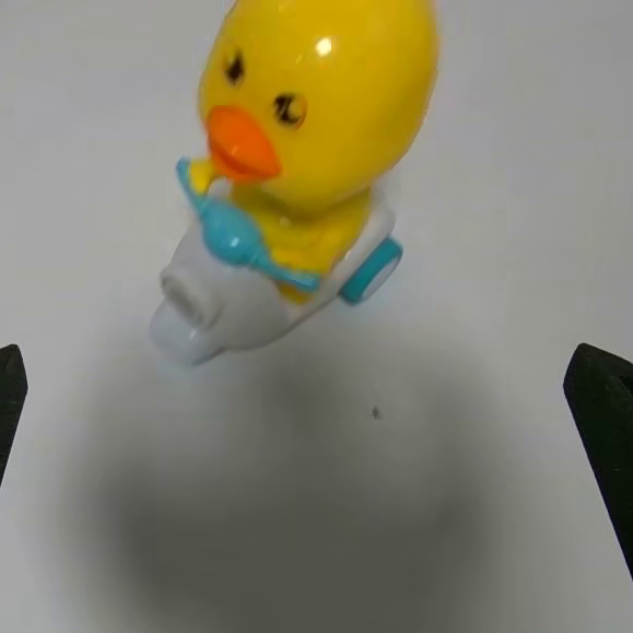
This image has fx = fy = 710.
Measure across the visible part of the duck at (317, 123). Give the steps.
Actual size ≈ 5.1 cm
Edges: (198, 94), (410, 147)
Size in pixels = sqrt((410 - 198)^2 + (147 - 94)^2) = 219 px
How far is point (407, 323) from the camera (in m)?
0.26
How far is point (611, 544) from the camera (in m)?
0.24
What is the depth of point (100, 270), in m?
0.26
